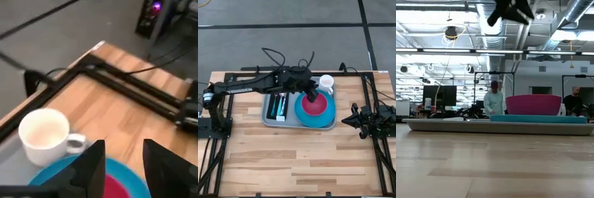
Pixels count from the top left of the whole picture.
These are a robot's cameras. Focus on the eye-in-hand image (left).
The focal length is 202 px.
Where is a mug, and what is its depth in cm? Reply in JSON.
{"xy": [46, 136], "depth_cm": 34.7}
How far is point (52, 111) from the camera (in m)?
0.38
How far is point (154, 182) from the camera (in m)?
0.09
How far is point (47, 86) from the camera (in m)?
0.53
